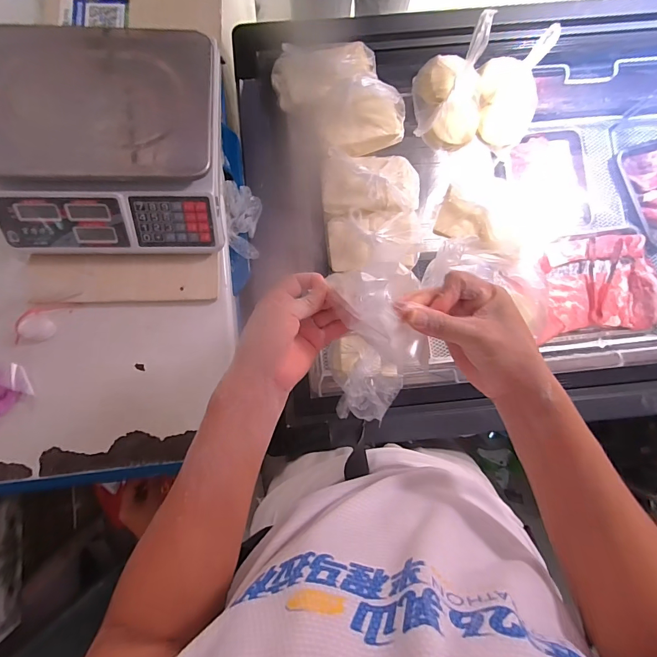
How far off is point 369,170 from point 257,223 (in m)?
0.218

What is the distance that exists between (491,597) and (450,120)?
2.234 ft

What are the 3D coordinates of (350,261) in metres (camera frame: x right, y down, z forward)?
(0.039, -0.116, 0.625)

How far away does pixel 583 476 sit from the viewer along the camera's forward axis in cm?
32.7

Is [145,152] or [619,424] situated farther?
[619,424]

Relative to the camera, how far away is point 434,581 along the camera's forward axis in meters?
0.268

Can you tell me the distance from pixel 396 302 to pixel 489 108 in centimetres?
53.2

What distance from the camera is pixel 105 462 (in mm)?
614

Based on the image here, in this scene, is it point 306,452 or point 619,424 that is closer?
point 306,452

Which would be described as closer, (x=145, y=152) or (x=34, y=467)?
(x=145, y=152)

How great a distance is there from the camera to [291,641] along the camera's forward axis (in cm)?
23.2

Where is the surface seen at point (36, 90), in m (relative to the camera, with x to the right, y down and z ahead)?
(-0.402, -0.330, 0.500)

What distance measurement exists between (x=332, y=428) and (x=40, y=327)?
501mm

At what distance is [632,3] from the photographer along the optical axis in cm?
69.3

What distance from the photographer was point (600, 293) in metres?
1.000

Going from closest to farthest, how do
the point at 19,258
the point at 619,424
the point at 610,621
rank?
the point at 610,621, the point at 19,258, the point at 619,424

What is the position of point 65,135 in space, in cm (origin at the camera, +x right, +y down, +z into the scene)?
(-36.7, -27.2, 51.0)

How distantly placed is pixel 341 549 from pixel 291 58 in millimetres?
778

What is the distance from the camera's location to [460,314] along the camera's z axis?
37.7 centimetres

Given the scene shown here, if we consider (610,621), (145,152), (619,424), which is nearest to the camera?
(610,621)

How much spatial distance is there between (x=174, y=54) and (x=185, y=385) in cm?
50.0

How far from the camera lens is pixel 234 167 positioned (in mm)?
670

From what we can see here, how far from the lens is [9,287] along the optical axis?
596 mm
